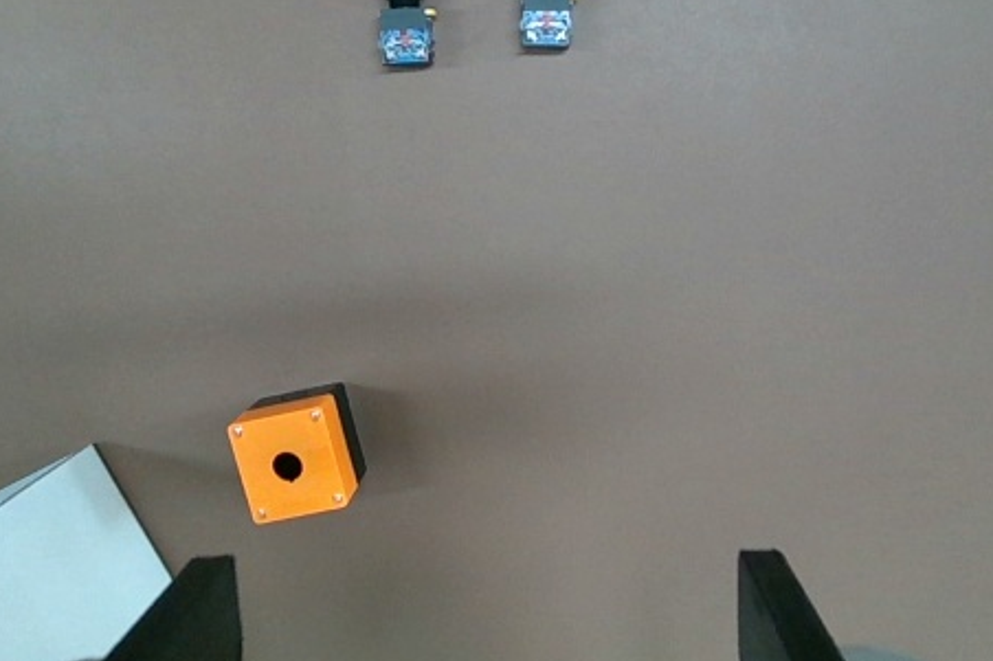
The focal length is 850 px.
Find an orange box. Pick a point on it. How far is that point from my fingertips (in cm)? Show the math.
Where the fingertips would meet: pixel (489, 567), depth ≈ 16.4 cm
Orange box: pixel (299, 457), depth ≈ 61.5 cm
Forward = object depth − fingertip depth = 61.5 − 16.4 = 45.1 cm
Right of the fingertips ≈ -16.7 cm
Down from the fingertips ≈ 8.5 cm
Distance = √(forward² + right² + down²) = √(45.1² + (-16.7)² + 8.5²) = 48.8 cm
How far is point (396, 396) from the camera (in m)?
0.67
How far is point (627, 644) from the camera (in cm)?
69.9
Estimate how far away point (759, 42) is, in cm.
62.2
